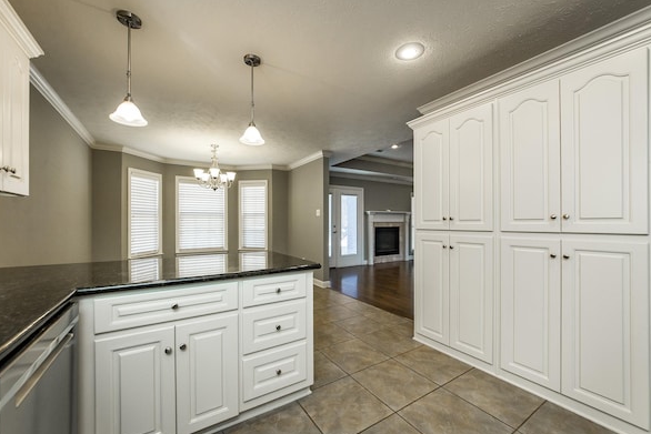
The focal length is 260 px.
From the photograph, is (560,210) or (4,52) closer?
(4,52)

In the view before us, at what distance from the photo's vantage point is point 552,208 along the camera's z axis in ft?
5.69

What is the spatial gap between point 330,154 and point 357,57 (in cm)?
284

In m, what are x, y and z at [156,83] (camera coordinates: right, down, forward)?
(-1.54, -1.22, 2.38)

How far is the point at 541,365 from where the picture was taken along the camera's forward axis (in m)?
1.78

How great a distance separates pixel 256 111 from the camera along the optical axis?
2986mm

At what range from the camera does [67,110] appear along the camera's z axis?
2.93 m

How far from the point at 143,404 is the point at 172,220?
15.7 feet

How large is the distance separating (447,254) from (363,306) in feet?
5.76

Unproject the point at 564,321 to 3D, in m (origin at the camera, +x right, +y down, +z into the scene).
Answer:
(1.54, 0.67, 1.67)

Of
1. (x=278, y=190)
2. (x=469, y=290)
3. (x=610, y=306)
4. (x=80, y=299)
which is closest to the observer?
(x=80, y=299)

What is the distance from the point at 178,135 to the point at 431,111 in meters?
3.52

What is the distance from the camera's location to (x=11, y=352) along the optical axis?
0.78 metres

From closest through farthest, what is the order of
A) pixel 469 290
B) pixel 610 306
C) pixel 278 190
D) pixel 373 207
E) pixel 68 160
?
pixel 610 306 → pixel 469 290 → pixel 68 160 → pixel 278 190 → pixel 373 207

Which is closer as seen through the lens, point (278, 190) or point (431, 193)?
point (431, 193)

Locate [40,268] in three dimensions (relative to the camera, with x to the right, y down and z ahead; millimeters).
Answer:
(-1870, 335, 1727)

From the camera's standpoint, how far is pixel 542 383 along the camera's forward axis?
1.77 metres

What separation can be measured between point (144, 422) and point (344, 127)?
3.32 metres

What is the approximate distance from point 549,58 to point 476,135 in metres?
0.70

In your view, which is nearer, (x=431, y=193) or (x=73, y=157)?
(x=431, y=193)

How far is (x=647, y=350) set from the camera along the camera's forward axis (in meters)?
1.39

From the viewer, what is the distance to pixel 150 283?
4.28 feet

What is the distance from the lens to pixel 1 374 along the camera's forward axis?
710mm
